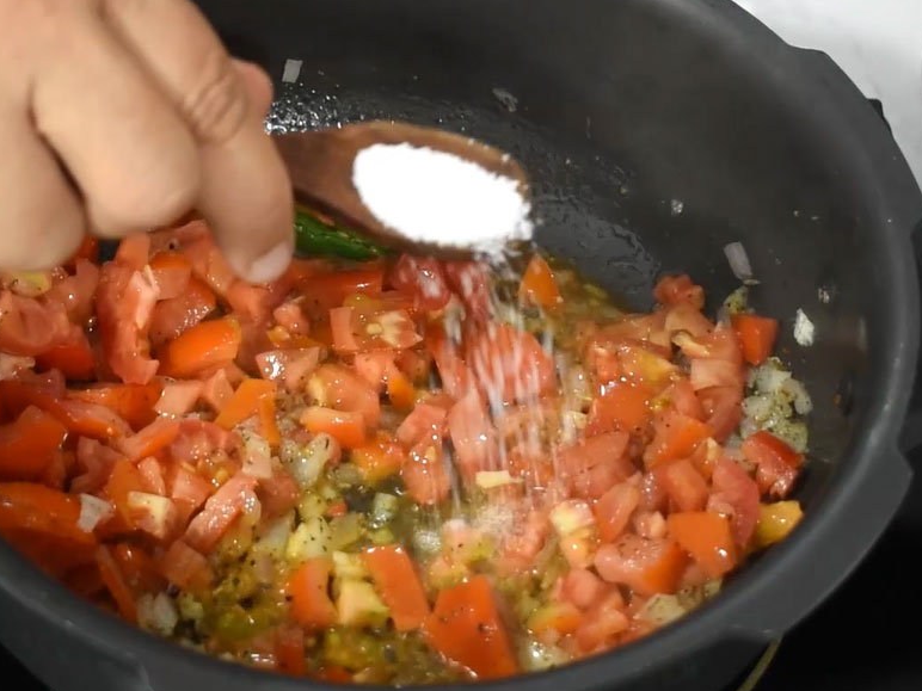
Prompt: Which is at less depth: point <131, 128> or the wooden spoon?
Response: Closer: point <131, 128>

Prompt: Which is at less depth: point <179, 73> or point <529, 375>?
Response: Closer: point <179, 73>

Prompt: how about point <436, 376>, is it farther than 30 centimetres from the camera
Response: Yep

